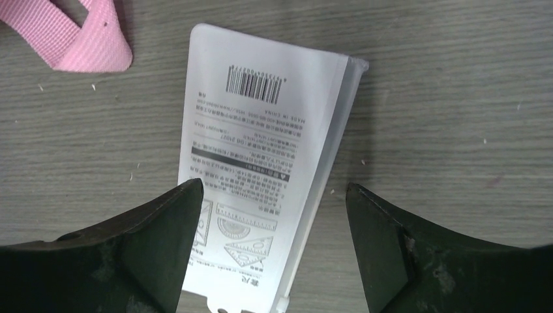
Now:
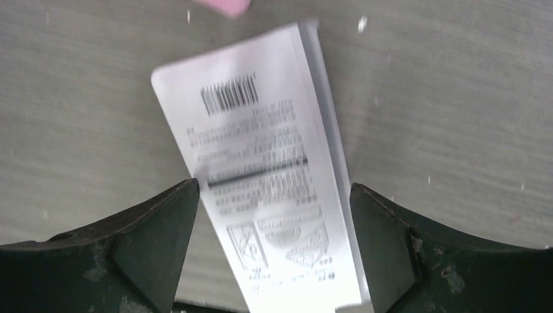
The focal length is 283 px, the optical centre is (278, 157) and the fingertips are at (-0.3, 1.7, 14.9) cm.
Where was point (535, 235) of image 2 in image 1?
[535, 193]
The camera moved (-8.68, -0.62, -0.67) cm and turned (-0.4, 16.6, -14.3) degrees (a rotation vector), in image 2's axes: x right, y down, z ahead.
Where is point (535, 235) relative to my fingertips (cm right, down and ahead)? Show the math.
In image 1: (535, 193)
Lens distortion: small
With the camera's turn undone = (535, 193) rotated by (0.4, -16.6, 14.3) degrees = (402, 227)
Shift in x = 402 - 535 = -133 px
Pixels from centre = 402 - 278 = 124 px
Depth = (focal length * move right - pixels from centre * move ahead) / shift = (283 * (-8.68) - 124 * (-0.67)) / (-133) = (-2456.44 - (-83.08)) / (-133) = -2373.36 / (-133) = 17.8 cm
Right of the camera ≈ 16.4 cm
Down from the camera ≈ 5.0 cm
From the fingertips = (right, down, depth) - fingertips = (16.4, 5.0, 17.8) - (-0.3, 1.7, 14.9) = (16.7, 3.3, 2.9) cm
Would closing now pinch that exact spot? no
